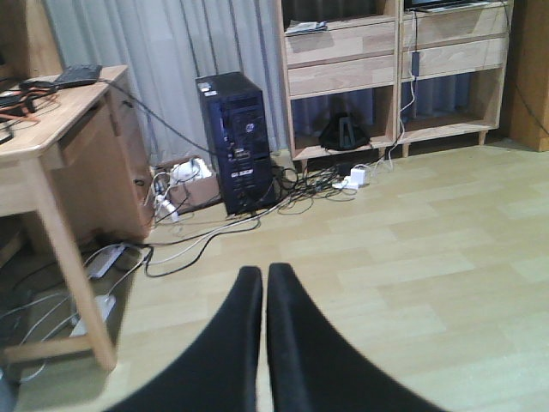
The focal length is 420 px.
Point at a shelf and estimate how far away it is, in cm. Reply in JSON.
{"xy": [343, 77], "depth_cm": 218.1}
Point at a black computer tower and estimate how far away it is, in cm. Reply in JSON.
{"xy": [237, 141], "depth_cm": 192.5}
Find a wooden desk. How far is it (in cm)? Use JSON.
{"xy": [52, 130], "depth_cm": 112.2}
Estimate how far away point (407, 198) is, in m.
2.015
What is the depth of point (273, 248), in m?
1.782
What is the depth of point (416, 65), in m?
2.168
